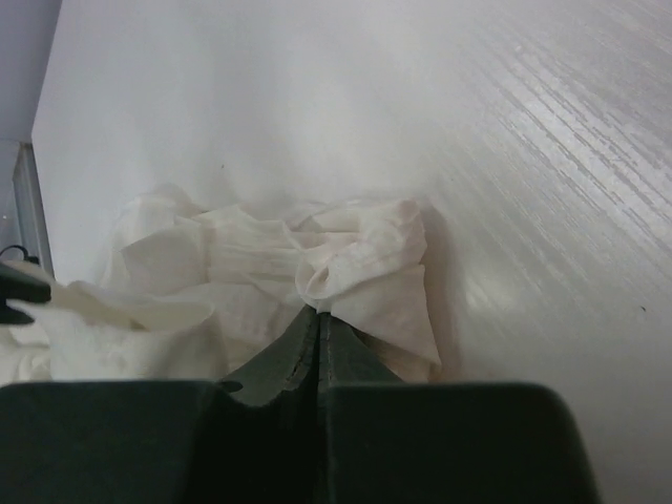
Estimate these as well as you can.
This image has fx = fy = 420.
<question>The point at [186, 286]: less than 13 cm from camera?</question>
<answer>No</answer>
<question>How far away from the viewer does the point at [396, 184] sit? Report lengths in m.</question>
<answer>Roughly 0.130 m from the viewpoint.</answer>
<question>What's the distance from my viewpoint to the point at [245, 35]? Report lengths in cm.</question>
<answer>The depth is 18.8 cm.</answer>
